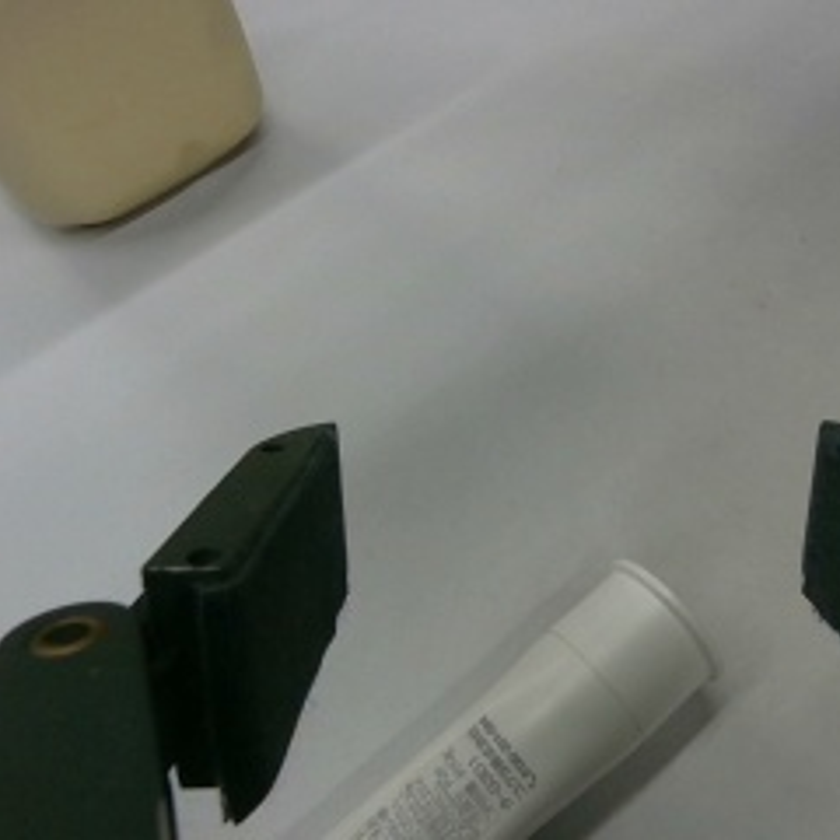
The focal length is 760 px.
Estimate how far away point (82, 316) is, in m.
0.21
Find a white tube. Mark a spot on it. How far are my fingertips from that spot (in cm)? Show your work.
Where the fingertips would meet: at (578, 470), depth ≈ 11.4 cm
White tube: at (516, 736), depth ≈ 11.9 cm
Forward = object depth - fingertip depth = 11.9 - 11.4 = 0.5 cm
Right of the fingertips ≈ -0.9 cm
Down from the fingertips ≈ 4.2 cm
Straight-line distance = sqrt(forward^2 + right^2 + down^2) = sqrt(0.5^2 + (-0.9)^2 + 4.2^2) = 4.3 cm
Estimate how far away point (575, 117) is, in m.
0.25
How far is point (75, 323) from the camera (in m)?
0.21
